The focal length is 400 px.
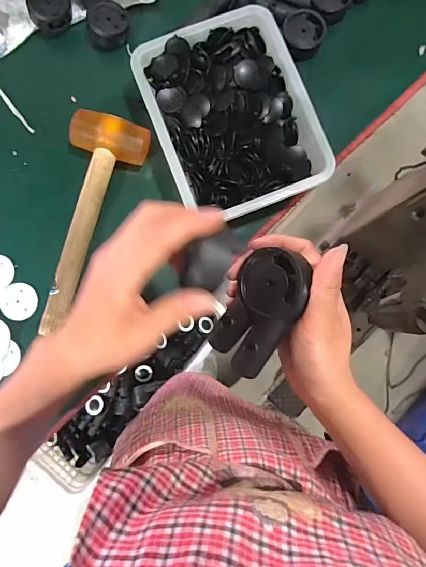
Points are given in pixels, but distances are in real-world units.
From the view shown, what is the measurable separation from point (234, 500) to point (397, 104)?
0.536m

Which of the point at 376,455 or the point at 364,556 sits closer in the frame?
the point at 364,556

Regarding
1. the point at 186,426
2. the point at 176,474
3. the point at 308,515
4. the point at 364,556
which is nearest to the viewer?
the point at 364,556

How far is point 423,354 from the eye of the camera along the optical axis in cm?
130.4

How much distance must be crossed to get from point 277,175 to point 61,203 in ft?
0.948

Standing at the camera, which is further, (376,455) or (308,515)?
(376,455)

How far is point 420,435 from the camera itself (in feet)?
3.800

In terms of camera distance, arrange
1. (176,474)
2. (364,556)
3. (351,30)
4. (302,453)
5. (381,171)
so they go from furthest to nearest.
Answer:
(381,171) > (351,30) > (302,453) > (176,474) > (364,556)

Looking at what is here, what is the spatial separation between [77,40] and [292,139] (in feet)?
1.091

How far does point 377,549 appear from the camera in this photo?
0.257m

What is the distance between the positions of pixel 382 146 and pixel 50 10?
4.369 feet

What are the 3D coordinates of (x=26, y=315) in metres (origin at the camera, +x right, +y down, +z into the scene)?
(-0.235, 0.040, 0.492)

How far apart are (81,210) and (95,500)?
1.081 feet

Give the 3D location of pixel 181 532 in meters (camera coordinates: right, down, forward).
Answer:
(-0.019, 0.147, 0.237)

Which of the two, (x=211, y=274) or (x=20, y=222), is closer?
(x=211, y=274)

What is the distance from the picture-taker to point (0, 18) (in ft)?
1.738

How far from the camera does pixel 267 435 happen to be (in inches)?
18.79

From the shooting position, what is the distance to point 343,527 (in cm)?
27.3

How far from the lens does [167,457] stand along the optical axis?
0.445 metres

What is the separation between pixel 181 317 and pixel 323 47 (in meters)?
0.481

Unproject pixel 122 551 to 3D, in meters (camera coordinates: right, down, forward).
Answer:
(-0.052, 0.154, 0.228)

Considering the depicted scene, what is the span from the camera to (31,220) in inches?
20.00

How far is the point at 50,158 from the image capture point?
525mm
